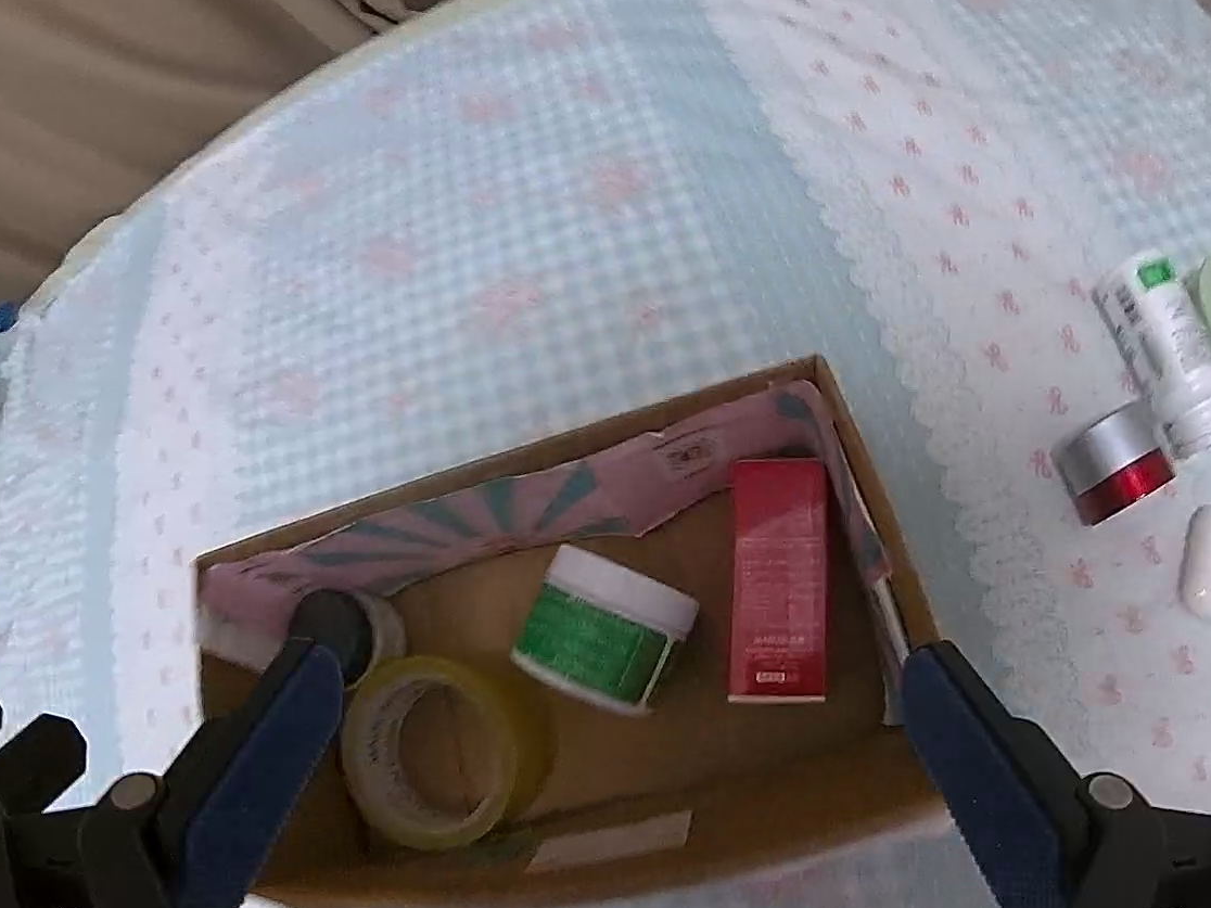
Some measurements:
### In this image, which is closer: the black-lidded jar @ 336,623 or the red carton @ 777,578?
The nearer one is the red carton.

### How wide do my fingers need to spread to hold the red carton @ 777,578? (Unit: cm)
Probably around 4 centimetres.

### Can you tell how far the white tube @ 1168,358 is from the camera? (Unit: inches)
Roughly 9 inches.

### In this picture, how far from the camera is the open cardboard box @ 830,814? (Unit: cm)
It's about 19 centimetres away.

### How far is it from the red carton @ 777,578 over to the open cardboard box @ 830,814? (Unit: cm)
They're about 10 centimetres apart.

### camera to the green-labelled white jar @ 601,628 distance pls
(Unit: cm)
The camera is 25 centimetres from the green-labelled white jar @ 601,628.

